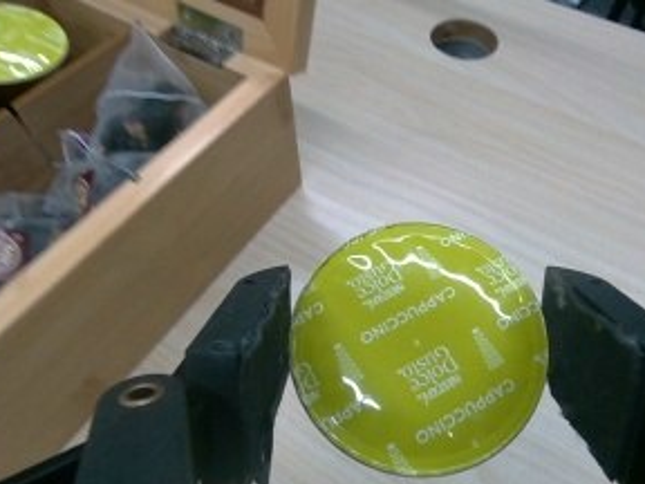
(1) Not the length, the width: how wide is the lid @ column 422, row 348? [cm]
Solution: roughly 4.4 cm
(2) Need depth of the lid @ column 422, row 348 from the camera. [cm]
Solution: It's 8.3 cm away.
